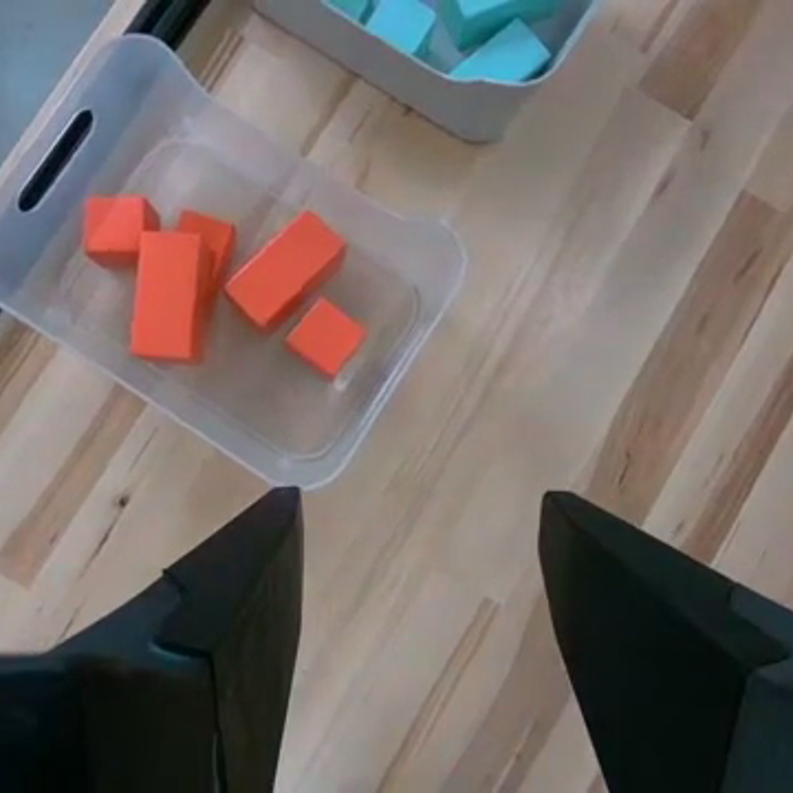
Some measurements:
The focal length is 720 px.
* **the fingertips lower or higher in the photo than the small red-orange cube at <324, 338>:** lower
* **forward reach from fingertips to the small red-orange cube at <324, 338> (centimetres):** 25.5
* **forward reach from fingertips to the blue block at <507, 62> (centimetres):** 32.4
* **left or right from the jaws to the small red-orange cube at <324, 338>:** left
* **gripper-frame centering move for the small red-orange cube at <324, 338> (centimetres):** 3.7 to the left; 3.7 down
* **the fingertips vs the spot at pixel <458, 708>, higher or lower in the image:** higher
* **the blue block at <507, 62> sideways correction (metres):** 0.059 to the right
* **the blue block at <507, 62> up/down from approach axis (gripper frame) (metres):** 0.097 up
